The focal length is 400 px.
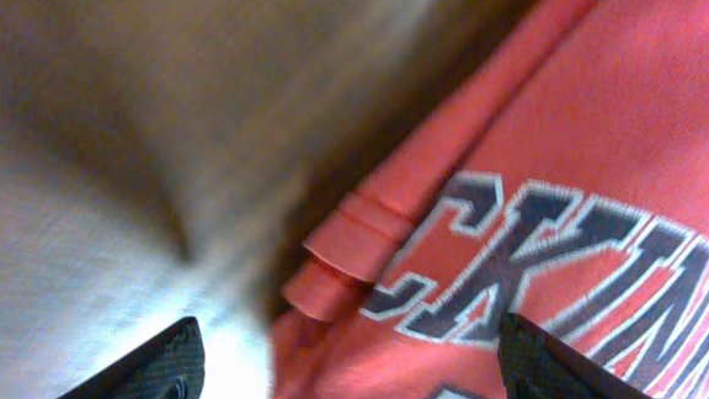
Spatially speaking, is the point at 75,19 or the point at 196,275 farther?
the point at 196,275

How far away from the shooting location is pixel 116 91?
0.283 ft

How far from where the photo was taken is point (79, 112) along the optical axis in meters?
0.085

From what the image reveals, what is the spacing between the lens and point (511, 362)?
0.090 metres

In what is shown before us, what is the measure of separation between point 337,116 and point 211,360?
0.085m

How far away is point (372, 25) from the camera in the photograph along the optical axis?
101mm

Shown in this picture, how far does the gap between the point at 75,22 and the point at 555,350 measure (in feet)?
0.371

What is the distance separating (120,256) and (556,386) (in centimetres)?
10.2

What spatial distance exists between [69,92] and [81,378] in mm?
79

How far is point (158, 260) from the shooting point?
0.105 meters

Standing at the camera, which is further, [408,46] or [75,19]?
[408,46]

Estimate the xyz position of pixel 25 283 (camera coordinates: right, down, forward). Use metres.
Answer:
(-0.079, 0.020, 0.095)

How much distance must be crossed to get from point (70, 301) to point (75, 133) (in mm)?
44

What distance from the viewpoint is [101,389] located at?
0.204 feet

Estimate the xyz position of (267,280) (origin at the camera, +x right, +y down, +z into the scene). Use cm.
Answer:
(-2.6, 2.4, 12.1)

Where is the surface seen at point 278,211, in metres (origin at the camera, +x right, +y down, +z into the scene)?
(-0.021, 0.003, 0.113)

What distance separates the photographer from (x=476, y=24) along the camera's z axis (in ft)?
0.368

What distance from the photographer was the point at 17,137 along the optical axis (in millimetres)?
83

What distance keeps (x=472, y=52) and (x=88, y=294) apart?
12.3 centimetres

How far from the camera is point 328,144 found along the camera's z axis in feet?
0.361

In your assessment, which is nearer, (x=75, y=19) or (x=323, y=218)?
(x=75, y=19)
